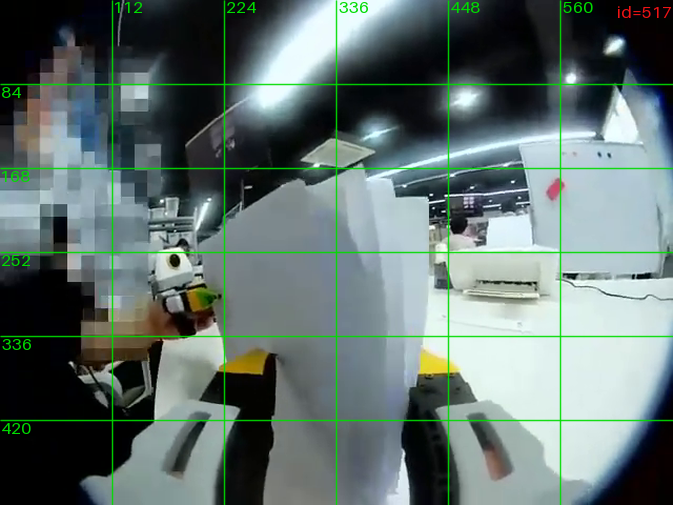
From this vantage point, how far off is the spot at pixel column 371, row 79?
186cm.
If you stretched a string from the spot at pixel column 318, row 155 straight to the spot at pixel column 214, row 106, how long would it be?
Looks like 182cm.
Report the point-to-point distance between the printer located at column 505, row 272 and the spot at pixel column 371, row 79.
I get 238cm.
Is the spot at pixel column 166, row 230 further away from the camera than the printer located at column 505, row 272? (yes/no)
Yes.
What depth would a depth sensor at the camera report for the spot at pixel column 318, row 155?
Maybe 330cm.
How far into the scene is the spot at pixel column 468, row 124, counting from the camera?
About 252cm.
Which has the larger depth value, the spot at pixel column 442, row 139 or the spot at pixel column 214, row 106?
The spot at pixel column 442, row 139 lies farther out.
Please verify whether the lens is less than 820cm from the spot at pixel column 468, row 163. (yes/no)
Yes.
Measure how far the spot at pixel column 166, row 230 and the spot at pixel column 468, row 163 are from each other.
I get 665cm.
